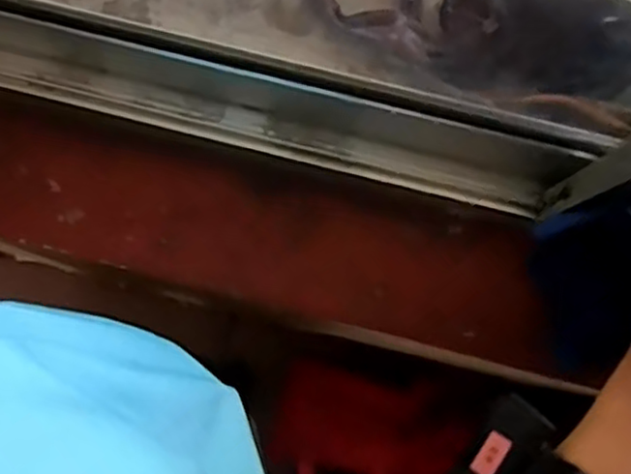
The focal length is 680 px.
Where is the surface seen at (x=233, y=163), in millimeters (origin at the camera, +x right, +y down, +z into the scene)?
(-66, -59, 546)

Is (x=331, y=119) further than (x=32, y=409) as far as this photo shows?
Yes

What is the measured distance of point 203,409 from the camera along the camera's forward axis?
16.96 inches

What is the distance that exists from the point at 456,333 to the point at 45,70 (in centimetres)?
38.0

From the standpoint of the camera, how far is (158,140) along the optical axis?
0.539 meters

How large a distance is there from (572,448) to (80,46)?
44.6cm

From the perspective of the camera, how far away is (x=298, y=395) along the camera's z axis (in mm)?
1058

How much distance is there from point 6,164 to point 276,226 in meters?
0.219

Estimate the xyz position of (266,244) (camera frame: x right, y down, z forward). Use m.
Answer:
(-0.036, 0.005, 0.513)

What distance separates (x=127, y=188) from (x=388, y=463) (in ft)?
2.068

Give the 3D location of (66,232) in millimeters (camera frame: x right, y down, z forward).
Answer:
(-193, -4, 529)

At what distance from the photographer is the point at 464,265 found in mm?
524

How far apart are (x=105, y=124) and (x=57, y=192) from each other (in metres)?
0.064

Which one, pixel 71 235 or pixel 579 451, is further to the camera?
pixel 71 235

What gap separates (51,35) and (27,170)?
4.32 inches

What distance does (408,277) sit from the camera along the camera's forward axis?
52.6 cm

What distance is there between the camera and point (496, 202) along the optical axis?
1.722 ft

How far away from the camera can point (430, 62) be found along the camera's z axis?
526 millimetres

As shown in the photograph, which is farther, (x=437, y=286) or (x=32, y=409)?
(x=437, y=286)

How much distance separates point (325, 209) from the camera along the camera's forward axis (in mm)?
527

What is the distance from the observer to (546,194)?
514 millimetres

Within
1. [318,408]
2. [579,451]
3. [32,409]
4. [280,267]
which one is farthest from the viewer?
[318,408]

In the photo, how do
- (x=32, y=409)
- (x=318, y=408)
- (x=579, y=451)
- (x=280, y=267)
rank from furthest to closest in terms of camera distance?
(x=318, y=408) → (x=280, y=267) → (x=579, y=451) → (x=32, y=409)
